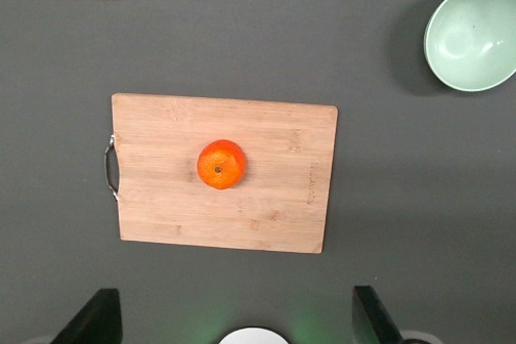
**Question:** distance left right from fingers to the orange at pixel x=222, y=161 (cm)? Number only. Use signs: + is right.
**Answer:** -4.6

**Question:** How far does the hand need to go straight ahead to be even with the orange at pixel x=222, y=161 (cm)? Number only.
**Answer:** 38.5

